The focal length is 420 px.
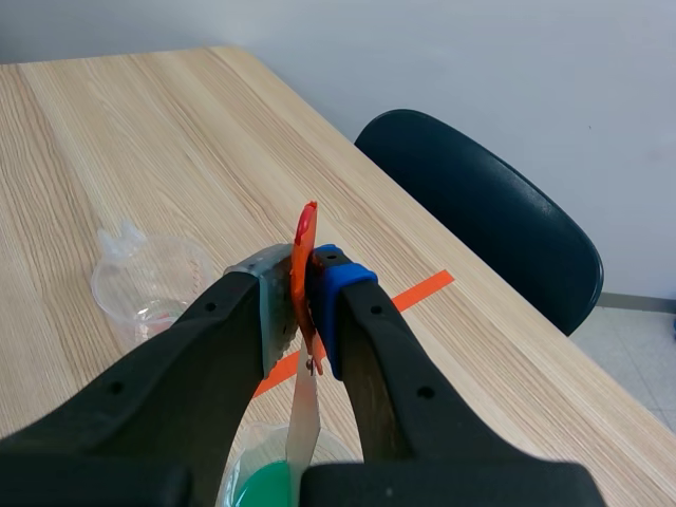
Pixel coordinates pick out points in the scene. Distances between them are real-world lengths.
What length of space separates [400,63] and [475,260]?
512 mm

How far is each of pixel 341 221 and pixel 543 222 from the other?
273 millimetres

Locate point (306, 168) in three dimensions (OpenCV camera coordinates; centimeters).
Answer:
(-5.7, -12.4, 61.7)

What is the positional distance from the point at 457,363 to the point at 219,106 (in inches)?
21.22

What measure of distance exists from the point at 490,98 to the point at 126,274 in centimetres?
85.5

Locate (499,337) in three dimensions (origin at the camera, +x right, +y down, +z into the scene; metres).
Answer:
(0.180, 0.101, 0.482)

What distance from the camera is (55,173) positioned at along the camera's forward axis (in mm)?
506

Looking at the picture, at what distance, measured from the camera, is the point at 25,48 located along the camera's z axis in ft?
2.626

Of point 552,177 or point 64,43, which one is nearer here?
point 64,43

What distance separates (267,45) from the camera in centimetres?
83.0

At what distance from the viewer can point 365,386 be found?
0.082m

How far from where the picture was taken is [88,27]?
783 millimetres

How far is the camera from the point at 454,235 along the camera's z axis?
623 millimetres

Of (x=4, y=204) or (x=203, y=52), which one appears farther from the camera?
(x=203, y=52)

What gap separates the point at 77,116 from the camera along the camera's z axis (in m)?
0.585

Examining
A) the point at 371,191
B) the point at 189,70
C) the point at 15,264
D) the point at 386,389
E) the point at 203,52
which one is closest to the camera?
the point at 386,389

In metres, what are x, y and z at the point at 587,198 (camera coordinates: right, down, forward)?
(0.692, -0.152, 1.167)

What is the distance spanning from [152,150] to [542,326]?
566 millimetres

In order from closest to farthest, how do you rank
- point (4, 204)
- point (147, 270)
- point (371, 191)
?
point (147, 270)
point (4, 204)
point (371, 191)

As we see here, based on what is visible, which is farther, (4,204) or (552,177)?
(552,177)

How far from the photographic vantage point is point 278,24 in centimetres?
80.0

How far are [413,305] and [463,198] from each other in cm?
21.5

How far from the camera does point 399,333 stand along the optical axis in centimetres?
8.0
